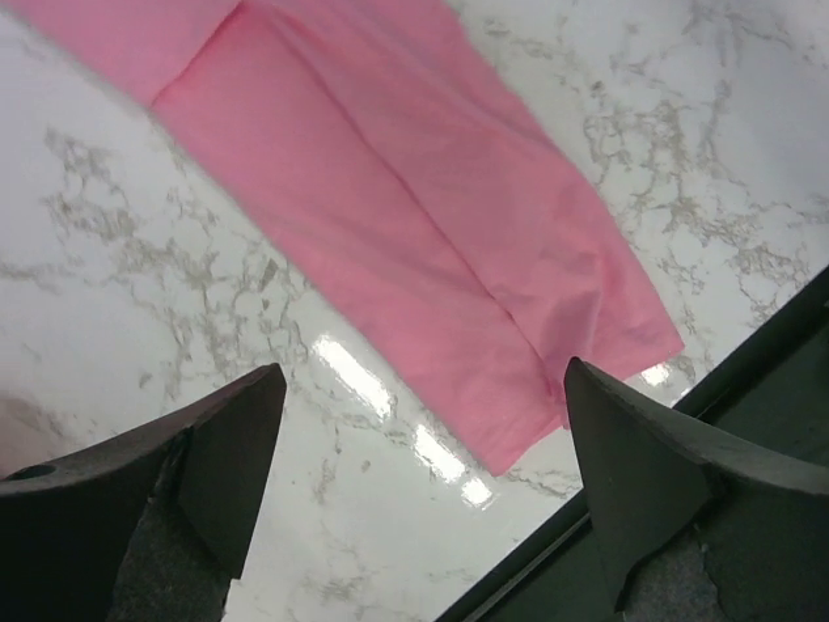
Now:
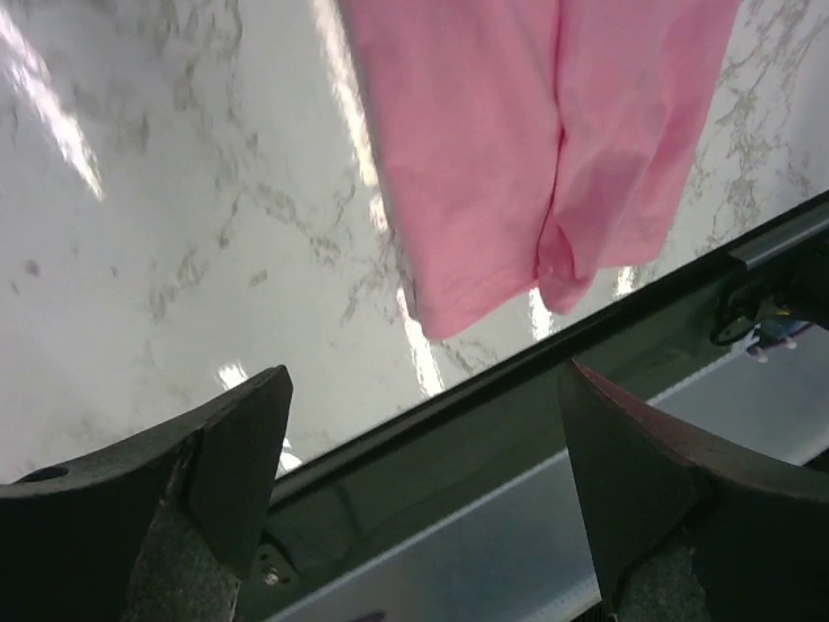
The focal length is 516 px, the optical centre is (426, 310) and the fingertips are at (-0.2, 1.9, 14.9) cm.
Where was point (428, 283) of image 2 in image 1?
[465, 438]
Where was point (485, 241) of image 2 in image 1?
[496, 397]
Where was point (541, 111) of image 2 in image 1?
[483, 307]
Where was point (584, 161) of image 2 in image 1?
[545, 316]
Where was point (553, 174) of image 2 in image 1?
[521, 336]
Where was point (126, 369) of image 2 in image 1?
[316, 539]
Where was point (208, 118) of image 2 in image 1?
[307, 392]
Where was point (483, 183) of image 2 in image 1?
[474, 362]
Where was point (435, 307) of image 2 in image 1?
[480, 453]
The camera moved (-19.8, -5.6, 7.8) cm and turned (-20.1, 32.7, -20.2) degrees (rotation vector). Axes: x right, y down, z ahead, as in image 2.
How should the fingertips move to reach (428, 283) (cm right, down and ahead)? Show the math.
Match in image 1: (465, 438)
Lens distortion: small
With the camera's turn undone = (465, 438) rotated by (20.1, -32.7, 20.2) degrees = (133, 206)
Shift in x = 133 - 428 = -295 px
Pixels from centre = 133 - 426 = -293 px
Depth = (focal length · move right - pixels from centre · move ahead) / shift = (516 · (-19.8) - (-293) · 7.8) / (-295) = (-10216.8 - (-2285.4)) / (-295) = -7931.4 / (-295) = 26.9 cm
Right of the camera = (x - centre x) · depth / focal length = (428 - 426) · 26.9 / 516 = 0.1 cm
Down from the camera = (y - centre y) · depth / focal length = (283 - 310) · 26.9 / 516 = -1.4 cm
Offset = (right, down, depth) - fingertips = (0.1, -1.4, 26.9) - (-0.2, 1.9, 14.9) = (0.3, -3.3, 12.0) cm
Between the fingers? no
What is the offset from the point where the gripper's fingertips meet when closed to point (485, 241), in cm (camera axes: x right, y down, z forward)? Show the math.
Match in image 1: (496, 397)
Lens distortion: small
With the camera's turn undone = (496, 397) rotated by (20.1, -32.7, 20.2) degrees = (184, 176)
Shift in x = 184 - 485 = -301 px
Pixels from centre = 184 - 426 = -242 px
Depth = (focal length · move right - pixels from centre · move ahead) / shift = (516 · (-19.8) - (-242) · 7.8) / (-301) = (-10216.8 - (-1887.6)) / (-301) = -8329.2 / (-301) = 27.7 cm
Right of the camera = (x - centre x) · depth / focal length = (485 - 426) · 27.7 / 516 = 3.2 cm
Down from the camera = (y - centre y) · depth / focal length = (241 - 310) · 27.7 / 516 = -3.7 cm
Offset = (right, down, depth) - fingertips = (3.2, -3.7, 27.7) - (-0.2, 1.9, 14.9) = (3.4, -5.6, 12.8) cm
Between the fingers? no
